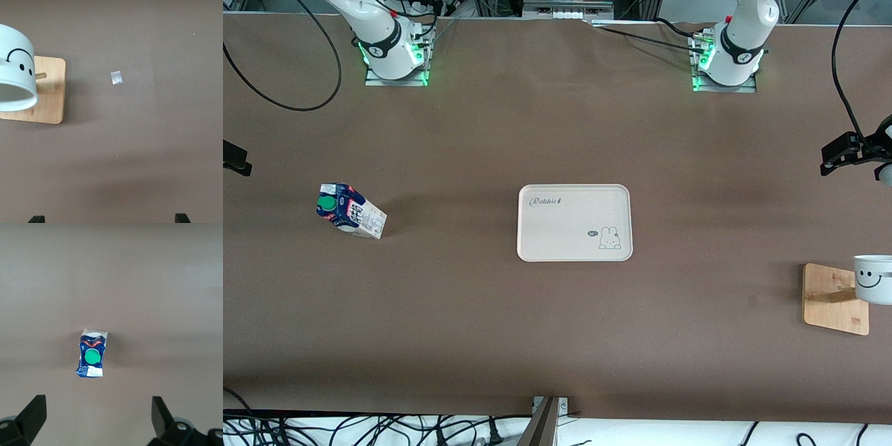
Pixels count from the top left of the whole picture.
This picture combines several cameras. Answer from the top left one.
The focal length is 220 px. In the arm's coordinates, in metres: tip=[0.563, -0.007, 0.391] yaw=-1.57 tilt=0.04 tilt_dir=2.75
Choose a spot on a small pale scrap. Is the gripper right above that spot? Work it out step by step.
Small pale scrap: at (117, 78)
Spot straight below the gripper: (123, 141)
Error right in the picture ~ -0.013 m
Error up in the picture ~ 0.158 m
Picture right, in the arm's axes = (cos(yaw), sin(yaw)) = (cos(-1.57), sin(-1.57)) = (0.001, -1.000)
Picture up, in the arm's axes = (-sin(yaw), cos(yaw)) = (1.000, 0.001)
Move = error right * picture right + error up * picture up = -0.013 * (0.001, -1.000) + 0.158 * (1.000, 0.001) = (0.158, 0.013) m
Target = tip + move = (0.563, -0.007) + (0.158, 0.013) = (0.721, 0.006) m
Length of the move = sqrt(0.158**2 + 0.013**2) = 0.159 m
Lined up (within 0.02 m)? 0.159 >= 0.02, so no
